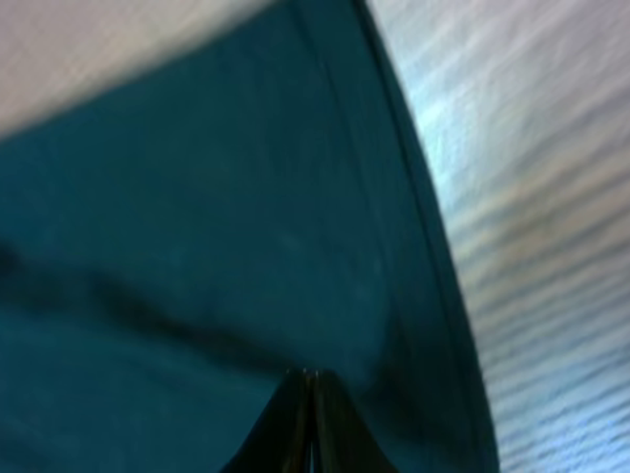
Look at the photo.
Say the depth of pixel <507, 360>. Report lengths in cm. Return JSON. Answer: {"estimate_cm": 15.5}
In three-dimensional space, how far apart are pixel <263, 72> and pixel <507, 360>? Report lengths in cm. Return JSON. Answer: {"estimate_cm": 14.5}
Quick one: depth of pixel <348, 86>? Report lengths in cm. Return JSON. Answer: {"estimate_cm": 16.2}
